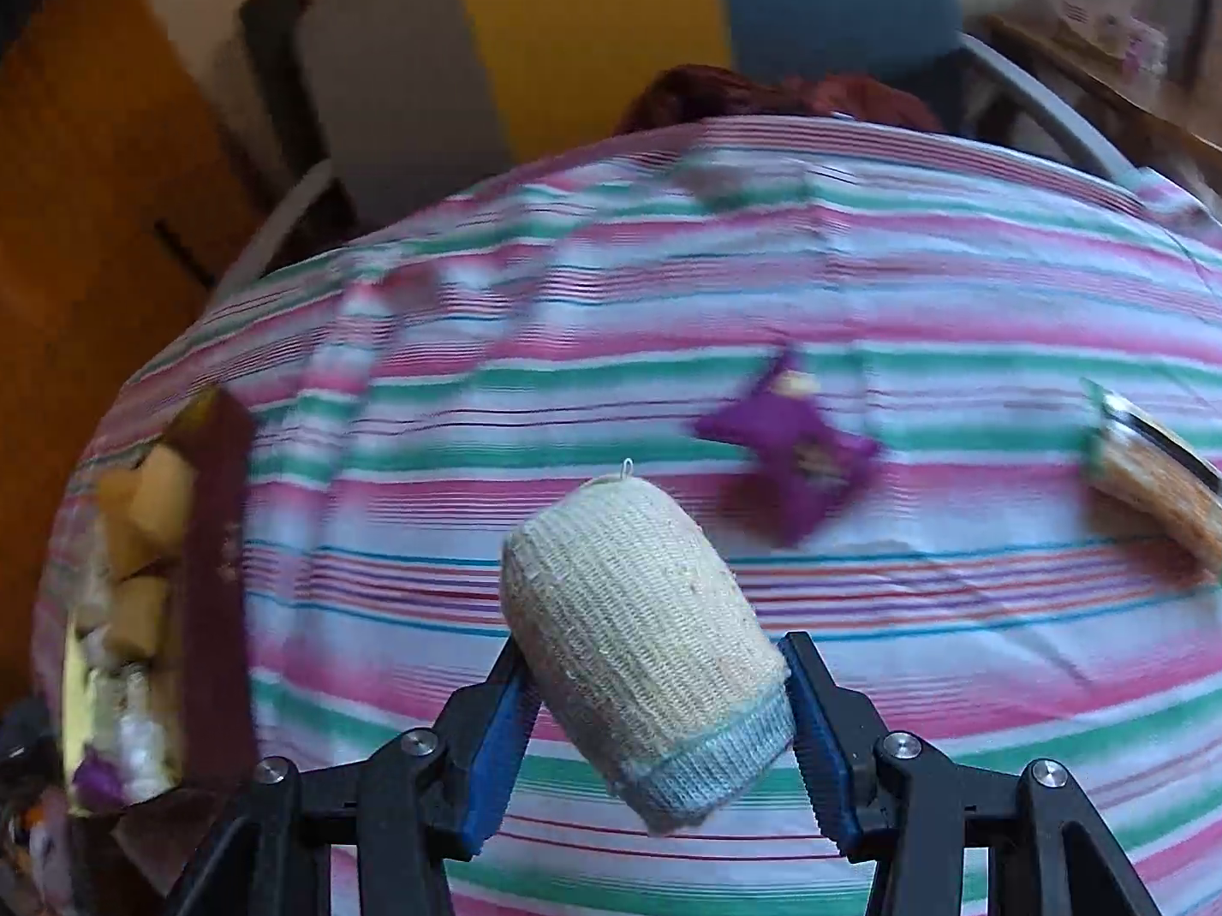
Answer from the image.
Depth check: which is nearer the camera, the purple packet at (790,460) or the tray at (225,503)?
That would be the purple packet.
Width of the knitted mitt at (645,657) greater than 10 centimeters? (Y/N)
N
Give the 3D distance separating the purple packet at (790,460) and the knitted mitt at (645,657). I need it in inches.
Best guess: 4.5 inches.
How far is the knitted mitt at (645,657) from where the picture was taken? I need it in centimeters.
Around 9.3 centimeters.
